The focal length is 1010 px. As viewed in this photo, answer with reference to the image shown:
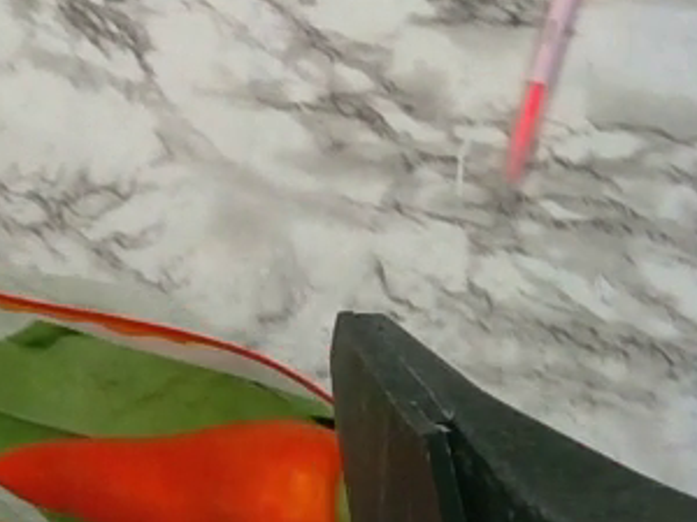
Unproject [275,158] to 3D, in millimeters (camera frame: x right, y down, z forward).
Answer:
(-36, -48, 471)

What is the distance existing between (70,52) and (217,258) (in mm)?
149

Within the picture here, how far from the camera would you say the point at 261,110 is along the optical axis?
1.575 ft

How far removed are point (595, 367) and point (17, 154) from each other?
29.8cm

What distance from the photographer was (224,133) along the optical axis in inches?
18.92

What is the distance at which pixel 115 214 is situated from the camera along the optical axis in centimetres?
48.1

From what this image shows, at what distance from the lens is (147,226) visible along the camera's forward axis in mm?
476

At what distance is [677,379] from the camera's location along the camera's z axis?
407 mm

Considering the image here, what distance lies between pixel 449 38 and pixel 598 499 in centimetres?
40.4

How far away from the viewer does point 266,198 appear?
1.527 ft

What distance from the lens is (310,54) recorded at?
483 mm

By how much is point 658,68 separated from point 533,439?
374 mm

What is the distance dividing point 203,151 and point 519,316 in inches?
6.55

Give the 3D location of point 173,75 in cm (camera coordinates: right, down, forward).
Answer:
(-8.9, -9.4, 49.7)

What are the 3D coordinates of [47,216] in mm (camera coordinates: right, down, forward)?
(-152, -22, 489)

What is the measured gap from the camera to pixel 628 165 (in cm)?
43.4

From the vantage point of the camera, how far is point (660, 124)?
436 mm

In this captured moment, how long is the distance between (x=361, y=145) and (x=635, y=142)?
0.115 metres
